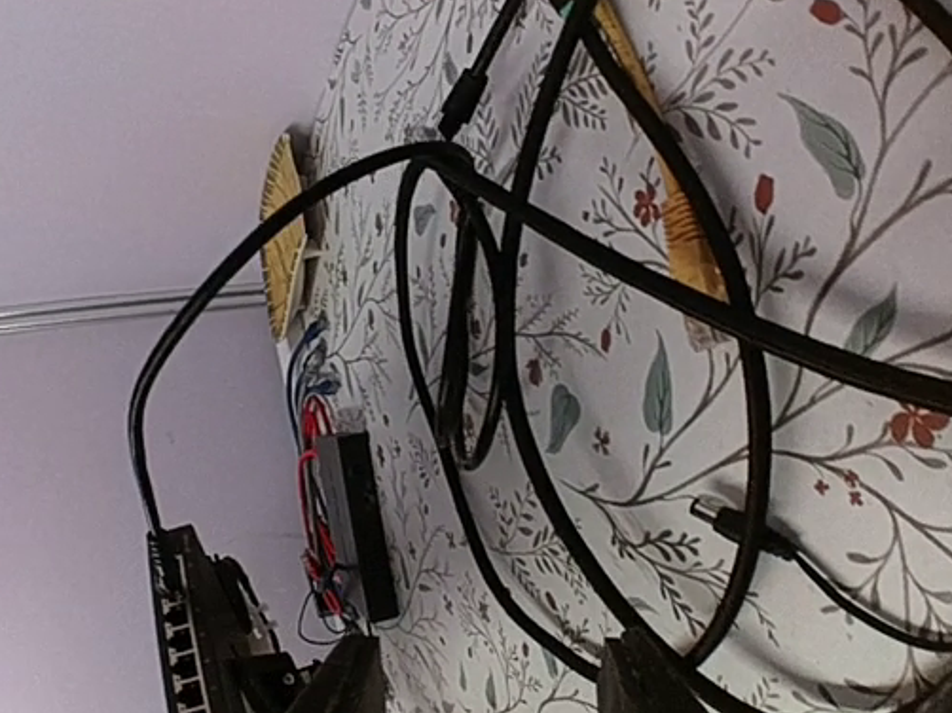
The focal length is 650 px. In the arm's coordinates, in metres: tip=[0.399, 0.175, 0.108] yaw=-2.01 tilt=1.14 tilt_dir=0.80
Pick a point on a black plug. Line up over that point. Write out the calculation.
Black plug: at (727, 520)
Going straight down, the gripper lands at: (855, 509)
Offset right in the picture ≈ -0.038 m
Offset up in the picture ≈ -0.013 m
Picture right, in the arm's axes = (cos(yaw), sin(yaw)) = (cos(-2.01), sin(-2.01)) = (-0.425, -0.905)
Picture up, in the arm's axes = (-sin(yaw), cos(yaw)) = (0.905, -0.425)
Move = offset right · picture right + offset up · picture up = -0.038 · (-0.425, -0.905) + (-0.013) · (0.905, -0.425) = (0.004, 0.040) m
Target = tip + move = (0.399, 0.175) + (0.004, 0.040) = (0.403, 0.215) m
Distance to move = √(0.004² + 0.040²) = 0.040 m
Lined up before moving (within 0.02 m)? 0.040 ≥ 0.02, so no
